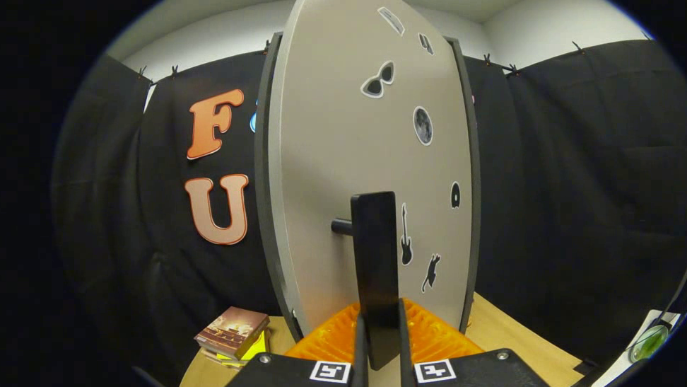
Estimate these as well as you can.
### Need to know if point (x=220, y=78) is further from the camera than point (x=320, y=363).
yep

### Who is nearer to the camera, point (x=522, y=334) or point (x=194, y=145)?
point (x=522, y=334)

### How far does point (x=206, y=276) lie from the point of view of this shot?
72.7cm

